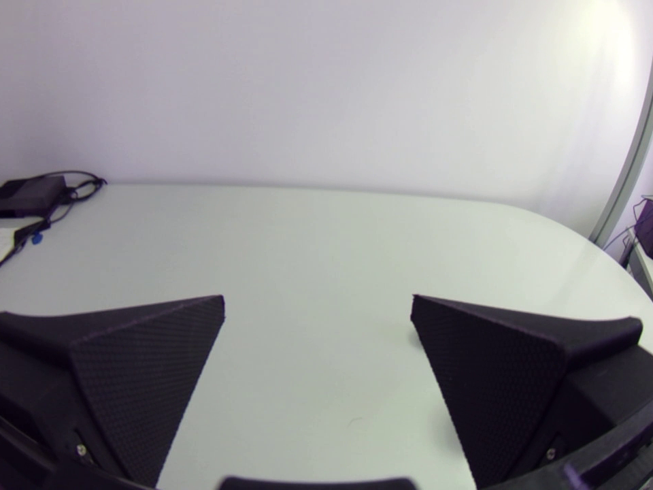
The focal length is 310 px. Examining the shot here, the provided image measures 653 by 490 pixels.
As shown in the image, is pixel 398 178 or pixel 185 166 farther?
pixel 398 178

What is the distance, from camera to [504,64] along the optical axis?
1.881 feet

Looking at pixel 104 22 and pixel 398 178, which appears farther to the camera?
pixel 398 178

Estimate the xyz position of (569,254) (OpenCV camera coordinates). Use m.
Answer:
(0.706, 0.042, 0.693)

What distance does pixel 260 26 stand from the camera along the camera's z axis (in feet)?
1.546

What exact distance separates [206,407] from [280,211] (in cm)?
43.3

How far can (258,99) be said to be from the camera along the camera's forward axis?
0.575 metres

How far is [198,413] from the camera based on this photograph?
0.300m

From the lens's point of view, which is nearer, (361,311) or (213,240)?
(361,311)

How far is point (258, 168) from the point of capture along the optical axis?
681mm

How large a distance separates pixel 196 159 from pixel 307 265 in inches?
14.28

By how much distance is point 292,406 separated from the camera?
33.1 cm

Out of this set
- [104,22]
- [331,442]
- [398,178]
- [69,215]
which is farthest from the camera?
[398,178]

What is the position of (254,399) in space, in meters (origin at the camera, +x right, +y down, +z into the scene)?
(-0.084, 0.186, 0.331)

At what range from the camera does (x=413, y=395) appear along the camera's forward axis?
35.8cm

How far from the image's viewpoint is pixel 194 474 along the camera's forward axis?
23.9cm

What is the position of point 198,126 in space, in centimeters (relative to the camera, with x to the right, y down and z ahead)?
(-27.5, -25.3, 59.1)

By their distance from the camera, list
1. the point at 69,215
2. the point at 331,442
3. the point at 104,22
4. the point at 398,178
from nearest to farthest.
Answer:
the point at 331,442 < the point at 104,22 < the point at 69,215 < the point at 398,178

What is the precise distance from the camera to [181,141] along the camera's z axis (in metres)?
0.603

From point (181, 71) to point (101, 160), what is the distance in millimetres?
314

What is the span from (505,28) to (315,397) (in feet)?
2.754

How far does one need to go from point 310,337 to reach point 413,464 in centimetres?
22.2

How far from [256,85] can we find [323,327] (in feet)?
1.561
